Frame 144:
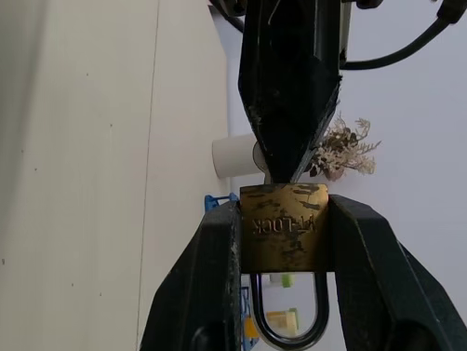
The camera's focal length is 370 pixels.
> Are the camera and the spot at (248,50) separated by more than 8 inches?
nope
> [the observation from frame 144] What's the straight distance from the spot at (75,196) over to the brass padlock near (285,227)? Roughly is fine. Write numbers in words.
eight inches
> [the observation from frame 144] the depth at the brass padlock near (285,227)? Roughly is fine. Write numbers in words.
four inches
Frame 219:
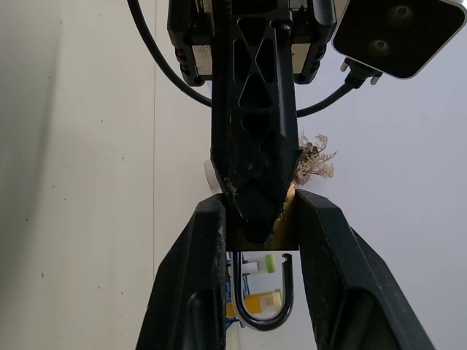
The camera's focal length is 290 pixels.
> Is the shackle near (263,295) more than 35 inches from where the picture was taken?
nope
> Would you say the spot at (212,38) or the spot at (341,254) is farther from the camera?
the spot at (212,38)
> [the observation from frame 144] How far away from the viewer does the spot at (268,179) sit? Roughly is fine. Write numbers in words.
four inches
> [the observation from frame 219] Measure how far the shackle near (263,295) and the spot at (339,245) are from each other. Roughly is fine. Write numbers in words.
twenty-two inches
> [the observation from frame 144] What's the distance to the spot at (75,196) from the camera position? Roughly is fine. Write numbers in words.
ten inches
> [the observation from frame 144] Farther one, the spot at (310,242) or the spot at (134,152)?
the spot at (134,152)
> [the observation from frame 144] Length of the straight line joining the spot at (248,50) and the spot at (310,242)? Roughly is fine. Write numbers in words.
two inches
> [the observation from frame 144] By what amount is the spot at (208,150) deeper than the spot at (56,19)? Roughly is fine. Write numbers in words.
thirteen inches
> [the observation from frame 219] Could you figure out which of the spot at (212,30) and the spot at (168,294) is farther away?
the spot at (212,30)
